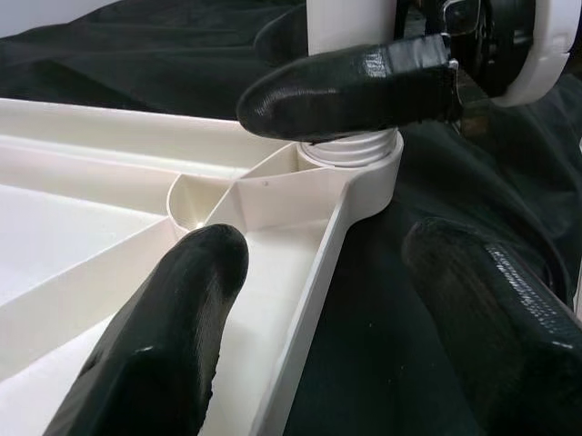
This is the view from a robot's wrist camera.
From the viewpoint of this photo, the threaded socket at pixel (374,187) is 18.4 centimeters away.
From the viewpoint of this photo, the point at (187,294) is 6.5 centimeters away.
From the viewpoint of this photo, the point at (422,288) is 8.9 centimeters away.
